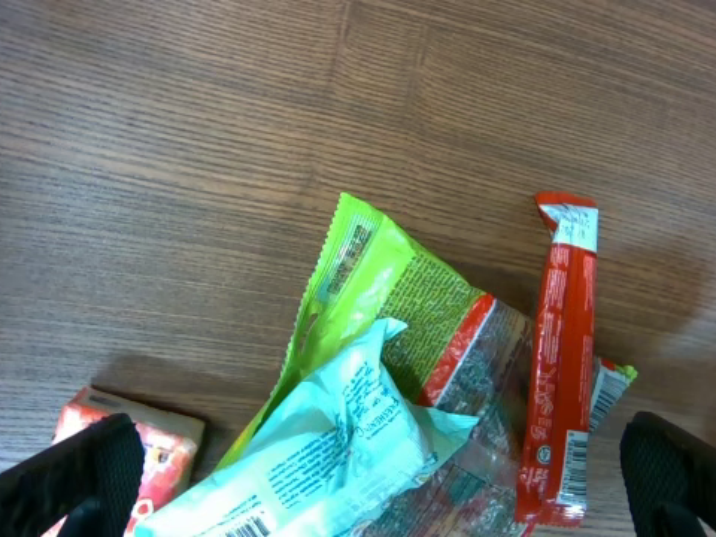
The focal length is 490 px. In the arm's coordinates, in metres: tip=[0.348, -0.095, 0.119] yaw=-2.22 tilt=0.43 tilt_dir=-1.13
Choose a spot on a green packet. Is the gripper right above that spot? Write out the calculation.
Green packet: at (381, 278)
Spot straight below the gripper: (324, 325)
Offset right in the image ≈ 0.025 m
Offset up in the image ≈ 0.020 m
Image right, in the arm's axes = (cos(yaw), sin(yaw)) = (cos(-2.22), sin(-2.22)) = (-0.605, -0.797)
Image up, in the arm's axes = (-sin(yaw), cos(yaw)) = (0.797, -0.605)
Move = offset right × image right + offset up × image up = 0.025 × (-0.605, -0.797) + 0.020 × (0.797, -0.605) = (0.001, -0.032) m
Goal = tip + move = (0.348, -0.095) + (0.001, -0.032) = (0.349, -0.127) m
Length of the move = √(0.001² + (-0.032)²) = 0.032 m
Lined up (within 0.02 m)? 0.032 ≥ 0.02, so no
